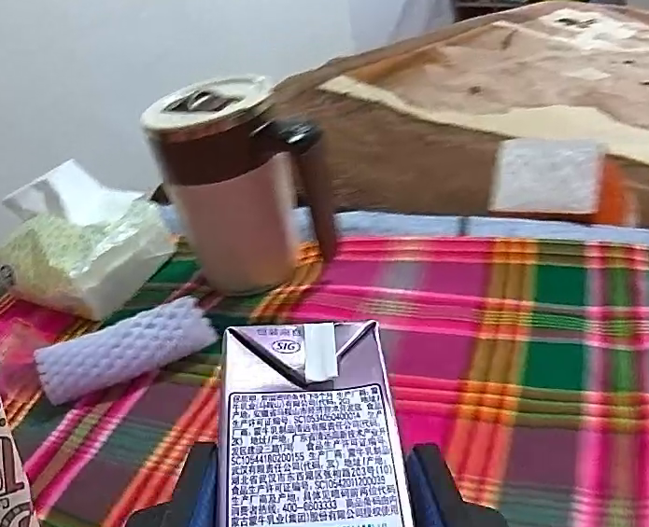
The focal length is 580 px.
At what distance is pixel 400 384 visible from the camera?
0.955 feet

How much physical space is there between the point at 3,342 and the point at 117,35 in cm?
112.3

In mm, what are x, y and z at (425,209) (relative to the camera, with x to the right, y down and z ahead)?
(99, -54, 560)

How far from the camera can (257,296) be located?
0.390 m

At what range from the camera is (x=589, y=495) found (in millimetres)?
209

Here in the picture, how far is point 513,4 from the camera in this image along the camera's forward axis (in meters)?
2.105

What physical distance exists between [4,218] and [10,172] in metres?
0.110

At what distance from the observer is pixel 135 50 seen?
4.392ft

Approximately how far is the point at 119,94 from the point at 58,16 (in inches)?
10.39

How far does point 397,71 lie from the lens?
922mm

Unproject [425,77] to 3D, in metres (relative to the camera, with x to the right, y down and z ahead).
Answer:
(0.164, -0.304, 0.898)

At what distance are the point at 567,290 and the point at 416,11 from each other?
2.088 m

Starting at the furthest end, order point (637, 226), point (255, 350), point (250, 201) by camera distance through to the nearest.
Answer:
point (637, 226)
point (250, 201)
point (255, 350)

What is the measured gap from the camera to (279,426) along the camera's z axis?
110mm

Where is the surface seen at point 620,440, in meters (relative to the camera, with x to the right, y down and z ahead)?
(0.135, 0.077, 0.229)

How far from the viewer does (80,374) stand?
1.021 feet

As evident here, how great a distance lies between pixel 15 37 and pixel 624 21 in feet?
4.936

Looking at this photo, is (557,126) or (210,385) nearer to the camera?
(210,385)

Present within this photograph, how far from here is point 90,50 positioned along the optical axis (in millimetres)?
1248

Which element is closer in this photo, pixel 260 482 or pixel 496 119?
pixel 260 482

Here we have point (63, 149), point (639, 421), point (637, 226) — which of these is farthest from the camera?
point (63, 149)

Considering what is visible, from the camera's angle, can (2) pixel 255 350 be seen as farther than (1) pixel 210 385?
No

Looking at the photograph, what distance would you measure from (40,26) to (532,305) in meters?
1.254
